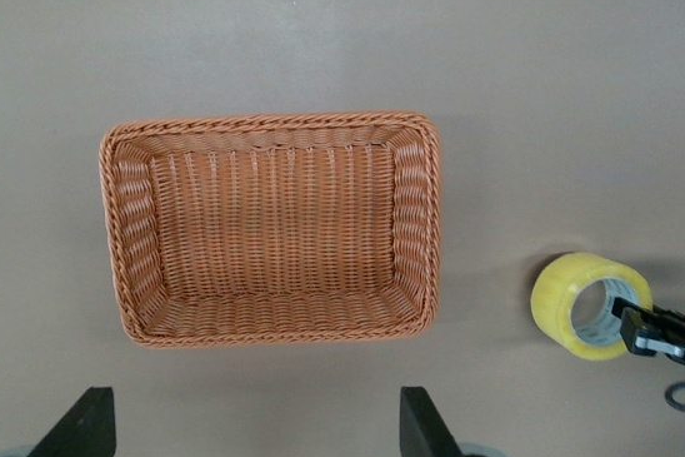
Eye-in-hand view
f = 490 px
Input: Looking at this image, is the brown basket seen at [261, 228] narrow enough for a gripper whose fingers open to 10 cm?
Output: No.
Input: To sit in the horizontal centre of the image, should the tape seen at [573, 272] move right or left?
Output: Left.
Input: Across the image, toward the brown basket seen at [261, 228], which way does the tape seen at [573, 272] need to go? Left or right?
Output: Left.
